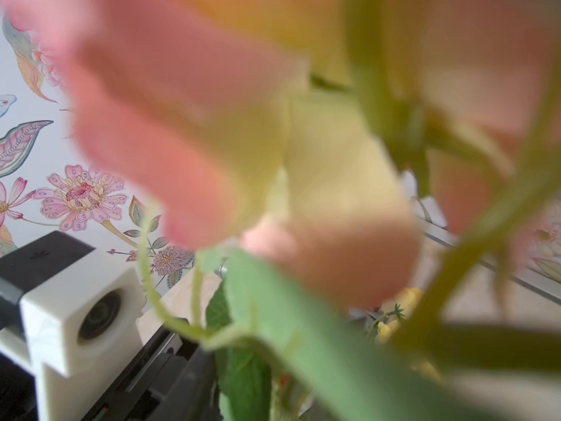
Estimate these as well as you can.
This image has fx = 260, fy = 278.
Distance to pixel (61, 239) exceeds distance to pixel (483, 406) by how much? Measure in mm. 30 millimeters
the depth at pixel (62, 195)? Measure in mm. 510 millimeters
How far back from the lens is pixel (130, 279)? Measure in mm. 100 millimeters
